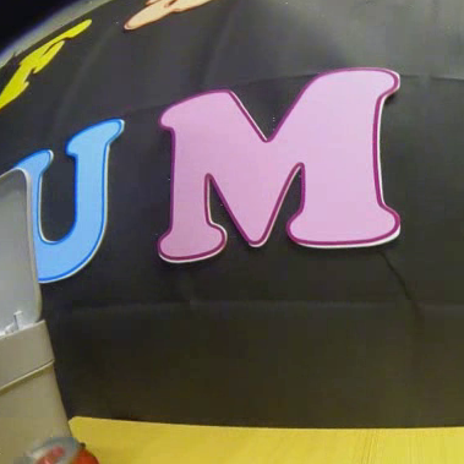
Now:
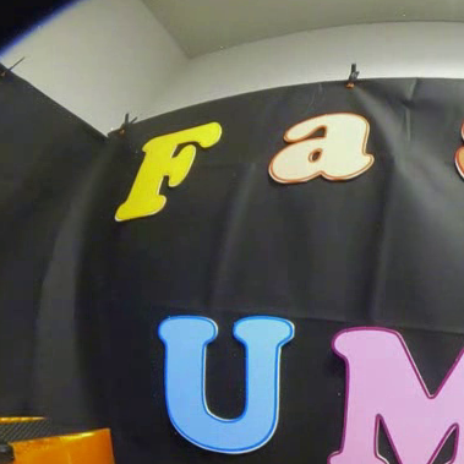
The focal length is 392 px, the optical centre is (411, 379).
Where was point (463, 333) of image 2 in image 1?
[307, 74]
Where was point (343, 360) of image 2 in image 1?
[169, 132]
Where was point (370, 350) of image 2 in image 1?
[198, 114]
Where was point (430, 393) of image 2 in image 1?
[266, 136]
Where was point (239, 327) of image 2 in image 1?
[72, 143]
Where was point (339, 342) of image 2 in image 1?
[166, 116]
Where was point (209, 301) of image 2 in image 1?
[49, 134]
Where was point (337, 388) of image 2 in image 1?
[166, 166]
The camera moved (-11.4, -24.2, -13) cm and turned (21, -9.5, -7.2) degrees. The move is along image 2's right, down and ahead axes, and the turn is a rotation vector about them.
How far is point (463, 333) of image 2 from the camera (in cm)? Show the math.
In image 1: (307, 74)
Lens distortion: too large to triangulate
Depth ≈ 68.6 cm
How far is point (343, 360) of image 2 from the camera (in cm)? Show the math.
In image 1: (169, 132)
Lens distortion: too large to triangulate
Depth ≈ 70.1 cm
